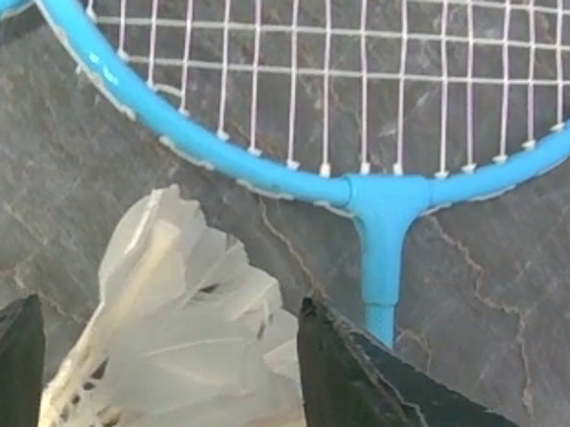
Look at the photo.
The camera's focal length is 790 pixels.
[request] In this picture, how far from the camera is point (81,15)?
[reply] 6.6 in
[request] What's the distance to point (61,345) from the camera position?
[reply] 7.4 in
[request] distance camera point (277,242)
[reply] 8.0 in
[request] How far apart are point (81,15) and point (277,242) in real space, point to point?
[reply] 2.9 in
